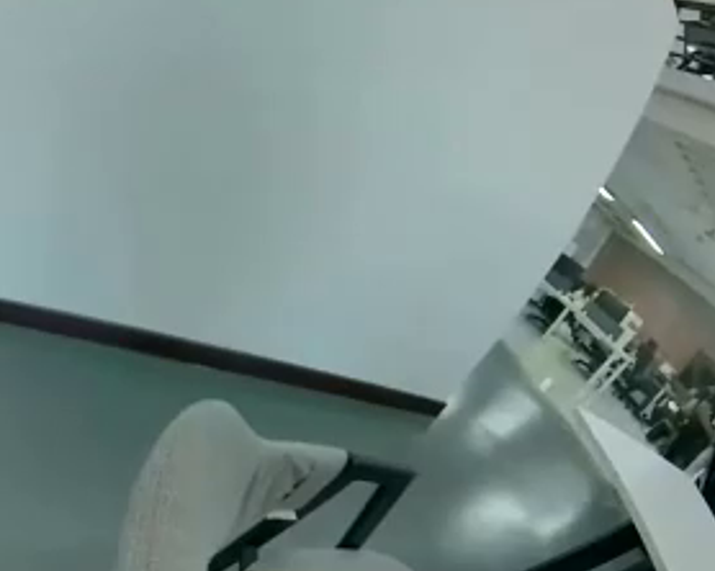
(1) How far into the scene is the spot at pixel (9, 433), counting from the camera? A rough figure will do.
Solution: 0.8 m.
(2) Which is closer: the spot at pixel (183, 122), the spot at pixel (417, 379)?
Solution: The spot at pixel (183, 122).
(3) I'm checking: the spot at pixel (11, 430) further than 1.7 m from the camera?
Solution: No.
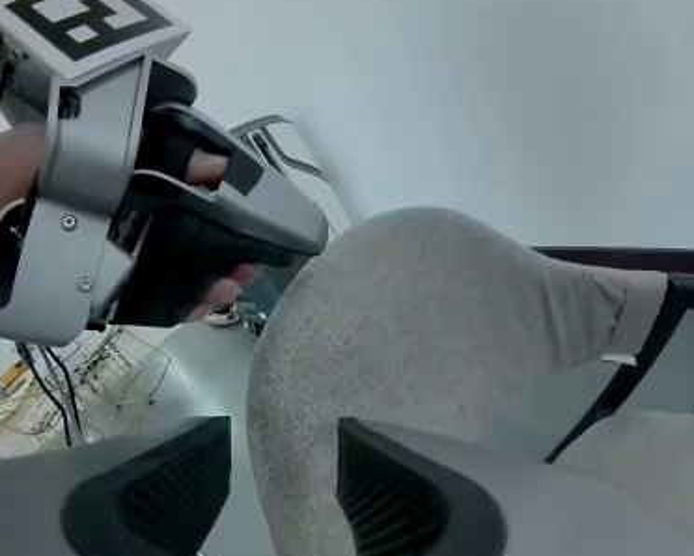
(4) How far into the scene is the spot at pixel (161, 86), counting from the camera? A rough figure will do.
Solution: 0.1 m.
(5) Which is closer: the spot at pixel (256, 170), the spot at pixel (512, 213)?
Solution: The spot at pixel (256, 170).
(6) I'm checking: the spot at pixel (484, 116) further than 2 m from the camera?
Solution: No.
